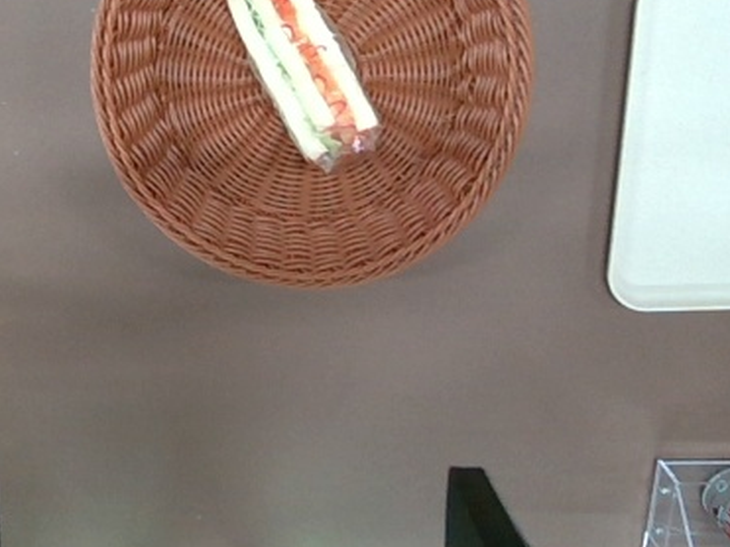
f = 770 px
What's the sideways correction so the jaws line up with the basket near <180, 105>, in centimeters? 6.2 cm left
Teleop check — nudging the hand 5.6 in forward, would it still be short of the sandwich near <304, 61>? Yes
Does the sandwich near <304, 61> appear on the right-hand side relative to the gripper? Yes
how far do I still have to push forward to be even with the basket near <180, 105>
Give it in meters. 0.414 m
